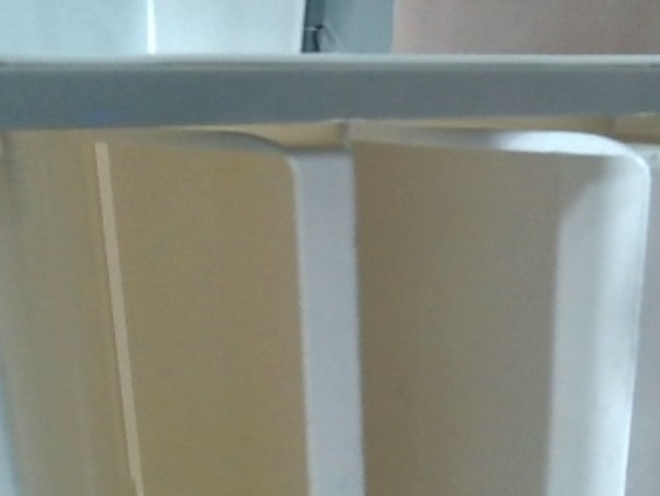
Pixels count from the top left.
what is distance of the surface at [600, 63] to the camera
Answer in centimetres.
16.2
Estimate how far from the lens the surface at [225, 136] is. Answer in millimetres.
159
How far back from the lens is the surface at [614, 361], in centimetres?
17.1
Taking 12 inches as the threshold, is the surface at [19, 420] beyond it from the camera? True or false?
false
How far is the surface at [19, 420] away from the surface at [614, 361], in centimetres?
12.5
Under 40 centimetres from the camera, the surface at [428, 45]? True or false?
false
